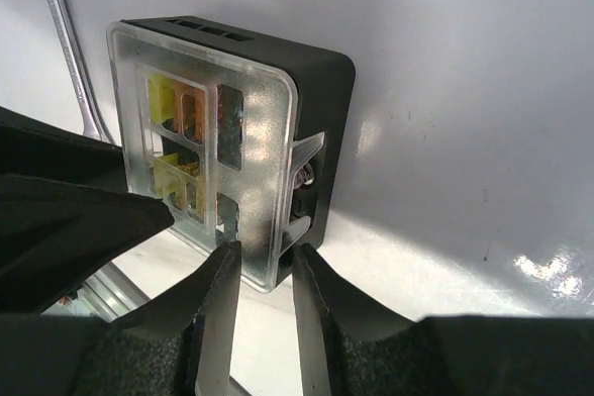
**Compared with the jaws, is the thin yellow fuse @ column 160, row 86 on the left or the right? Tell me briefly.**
For the thin yellow fuse @ column 160, row 86, it's left.

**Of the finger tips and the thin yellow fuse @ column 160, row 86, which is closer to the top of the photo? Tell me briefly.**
The thin yellow fuse @ column 160, row 86 is closer to the top edge than the finger tips.

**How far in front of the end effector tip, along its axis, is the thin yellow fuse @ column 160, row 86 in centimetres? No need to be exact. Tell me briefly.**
4 cm or so.

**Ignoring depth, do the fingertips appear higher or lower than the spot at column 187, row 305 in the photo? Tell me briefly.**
The fingertips are higher in the photo.

